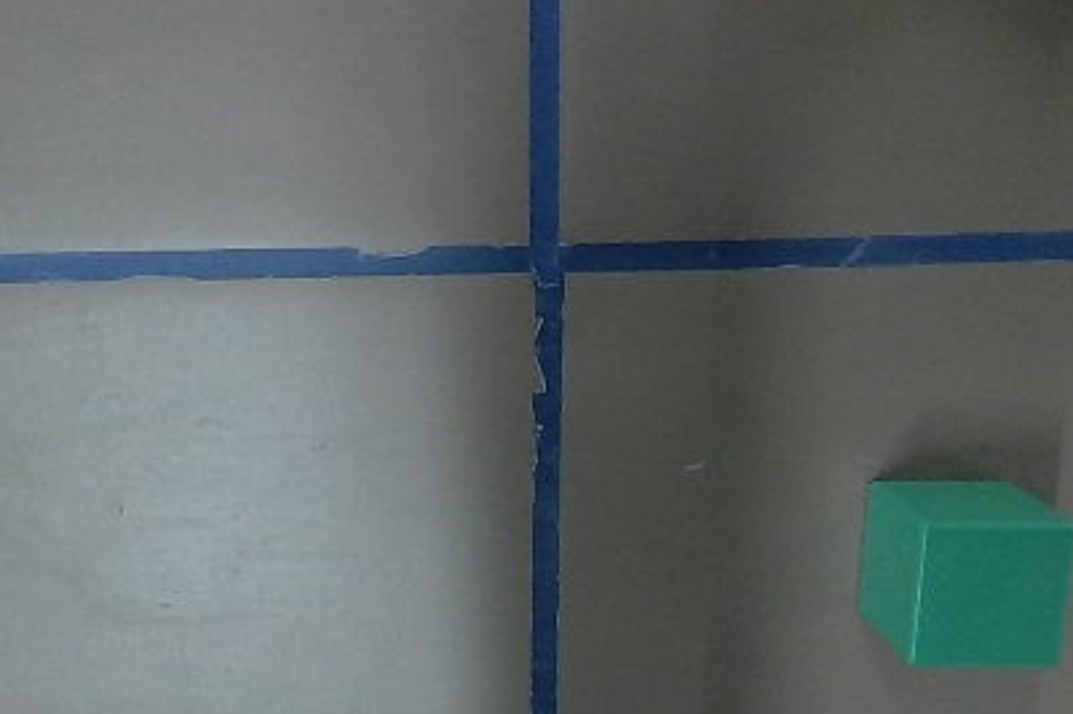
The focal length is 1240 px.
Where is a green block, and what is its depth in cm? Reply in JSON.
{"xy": [964, 560], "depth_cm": 38.9}
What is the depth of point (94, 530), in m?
0.447
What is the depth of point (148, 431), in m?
0.437
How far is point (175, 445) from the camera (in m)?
0.438
